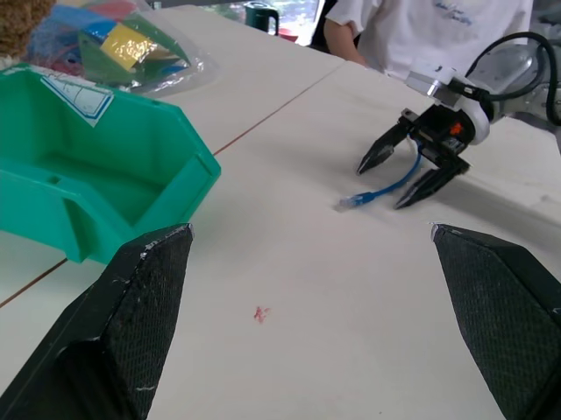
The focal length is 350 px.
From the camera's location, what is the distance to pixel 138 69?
1.383 feet

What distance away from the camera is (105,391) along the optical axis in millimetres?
58

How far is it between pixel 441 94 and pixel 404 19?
0.689 meters

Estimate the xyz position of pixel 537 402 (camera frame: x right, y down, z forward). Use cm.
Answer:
(4.7, 3.5, 6.2)

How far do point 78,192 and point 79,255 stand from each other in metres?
0.055

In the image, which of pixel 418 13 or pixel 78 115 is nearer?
pixel 78 115

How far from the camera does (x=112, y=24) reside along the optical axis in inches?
16.18

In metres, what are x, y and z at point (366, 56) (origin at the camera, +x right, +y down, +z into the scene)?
(0.234, -0.423, 0.936)

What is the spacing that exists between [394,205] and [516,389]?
1.007 ft

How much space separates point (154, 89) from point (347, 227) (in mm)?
307

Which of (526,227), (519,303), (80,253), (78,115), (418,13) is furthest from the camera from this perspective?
(418,13)

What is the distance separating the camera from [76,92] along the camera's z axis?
264 mm

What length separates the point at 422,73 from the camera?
32.3 centimetres

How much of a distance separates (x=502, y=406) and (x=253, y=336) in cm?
17.3

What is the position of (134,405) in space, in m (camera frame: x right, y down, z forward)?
(-0.028, 0.037, 0.065)

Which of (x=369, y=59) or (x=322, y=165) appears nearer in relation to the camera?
(x=322, y=165)

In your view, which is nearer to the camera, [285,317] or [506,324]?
[506,324]

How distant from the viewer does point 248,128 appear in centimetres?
43.4

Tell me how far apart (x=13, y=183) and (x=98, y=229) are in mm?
49

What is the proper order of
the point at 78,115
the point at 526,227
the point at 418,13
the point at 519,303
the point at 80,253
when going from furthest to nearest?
the point at 418,13 > the point at 526,227 > the point at 78,115 > the point at 80,253 > the point at 519,303

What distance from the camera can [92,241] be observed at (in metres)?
0.205

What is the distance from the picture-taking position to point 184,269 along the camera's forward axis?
0.320 feet

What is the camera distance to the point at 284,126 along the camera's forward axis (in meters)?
0.451
